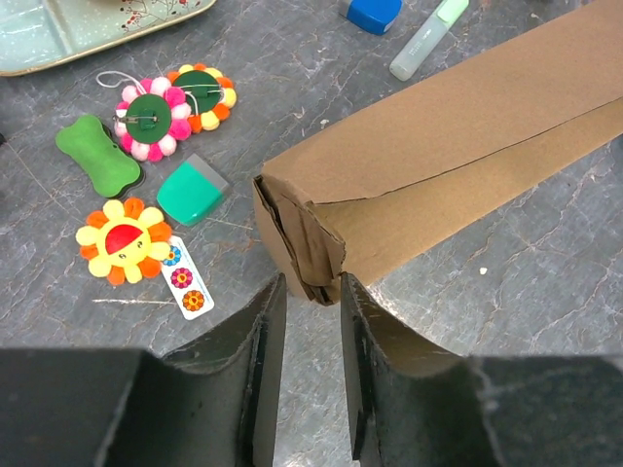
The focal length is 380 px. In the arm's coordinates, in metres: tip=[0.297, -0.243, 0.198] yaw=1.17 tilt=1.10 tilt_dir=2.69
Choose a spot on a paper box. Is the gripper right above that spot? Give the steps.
Paper box: at (318, 187)
Going straight down, the gripper lands at: (296, 302)
Offset right in the picture ~ 0.002 m
Offset up in the picture ~ 0.033 m
Picture right, in the arm's axes = (cos(yaw), sin(yaw)) = (cos(1.17), sin(1.17)) = (0.390, 0.921)
Picture up, in the arm's axes = (-sin(yaw), cos(yaw)) = (-0.921, 0.390)
Move = offset right * picture right + offset up * picture up = 0.002 * (0.390, 0.921) + 0.033 * (-0.921, 0.390) = (-0.030, 0.015) m
Goal = tip + move = (0.297, -0.243) + (-0.030, 0.015) = (0.267, -0.228) m
Length of the move = sqrt((-0.030)**2 + 0.015**2) = 0.034 m
Lined up (within 0.02 m)? 0.034 >= 0.02, so no
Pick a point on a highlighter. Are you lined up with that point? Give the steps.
Highlighter: at (414, 49)
Going straight down, the gripper lands at: (296, 302)
Offset right in the picture ~ 0.113 m
Offset up in the picture ~ 0.241 m
Picture right, in the arm's axes = (cos(yaw), sin(yaw)) = (cos(1.17), sin(1.17)) = (0.390, 0.921)
Picture up, in the arm's axes = (-sin(yaw), cos(yaw)) = (-0.921, 0.390)
Move = offset right * picture right + offset up * picture up = 0.113 * (0.390, 0.921) + 0.241 * (-0.921, 0.390) = (-0.178, 0.198) m
Goal = tip + move = (0.297, -0.243) + (-0.178, 0.198) = (0.119, -0.045) m
Length of the move = sqrt((-0.178)**2 + 0.198**2) = 0.266 m
Lined up (within 0.02 m)? 0.266 >= 0.02, so no
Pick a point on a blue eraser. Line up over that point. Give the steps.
Blue eraser: at (373, 15)
Going straight down, the gripper lands at: (296, 302)
Offset right in the picture ~ 0.072 m
Offset up in the picture ~ 0.271 m
Picture right, in the arm's axes = (cos(yaw), sin(yaw)) = (cos(1.17), sin(1.17)) = (0.390, 0.921)
Picture up, in the arm's axes = (-sin(yaw), cos(yaw)) = (-0.921, 0.390)
Move = offset right * picture right + offset up * picture up = 0.072 * (0.390, 0.921) + 0.271 * (-0.921, 0.390) = (-0.222, 0.172) m
Goal = tip + move = (0.297, -0.243) + (-0.222, 0.172) = (0.075, -0.071) m
Length of the move = sqrt((-0.222)**2 + 0.172**2) = 0.281 m
Already lined up (within 0.02 m)? 0.281 >= 0.02, so no
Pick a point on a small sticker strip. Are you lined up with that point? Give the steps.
Small sticker strip: at (191, 294)
Going straight down, the gripper lands at: (296, 302)
Offset right in the picture ~ -0.088 m
Offset up in the picture ~ 0.007 m
Picture right, in the arm's axes = (cos(yaw), sin(yaw)) = (cos(1.17), sin(1.17)) = (0.390, 0.921)
Picture up, in the arm's axes = (-sin(yaw), cos(yaw)) = (-0.921, 0.390)
Move = offset right * picture right + offset up * picture up = -0.088 * (0.390, 0.921) + 0.007 * (-0.921, 0.390) = (-0.041, -0.078) m
Goal = tip + move = (0.297, -0.243) + (-0.041, -0.078) = (0.256, -0.321) m
Length of the move = sqrt((-0.041)**2 + (-0.078)**2) = 0.088 m
Lined up (within 0.02 m)? 0.088 >= 0.02, so no
